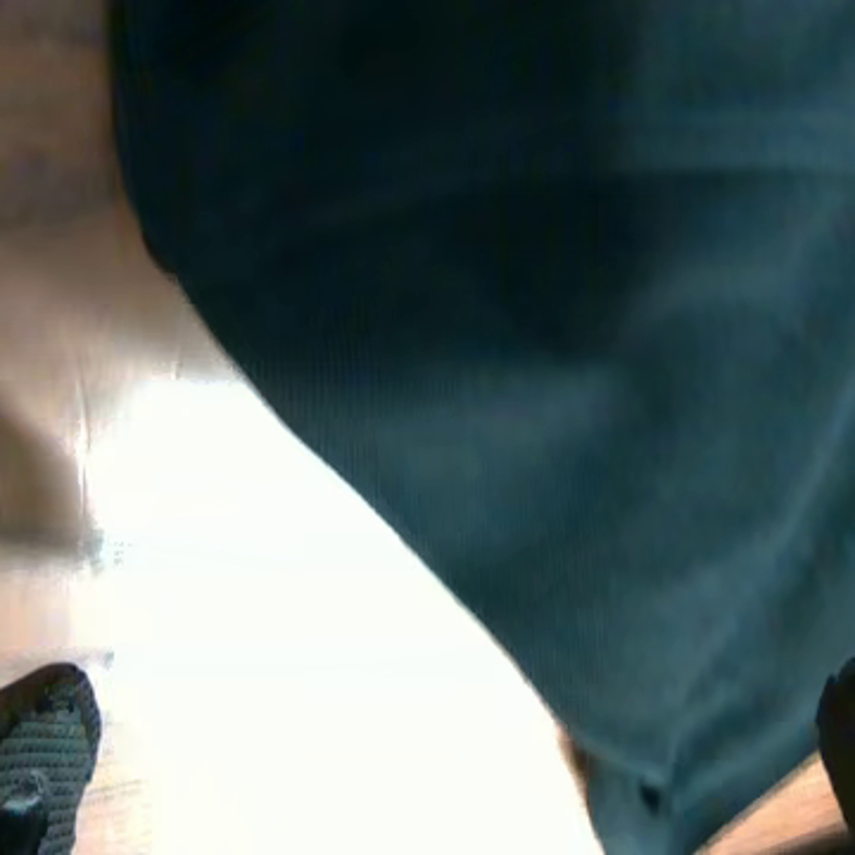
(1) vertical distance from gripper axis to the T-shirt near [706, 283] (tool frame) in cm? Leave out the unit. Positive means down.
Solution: -3.7
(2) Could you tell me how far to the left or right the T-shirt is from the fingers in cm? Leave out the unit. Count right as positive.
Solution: 4.2
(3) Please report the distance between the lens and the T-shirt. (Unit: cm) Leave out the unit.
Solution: 12.9
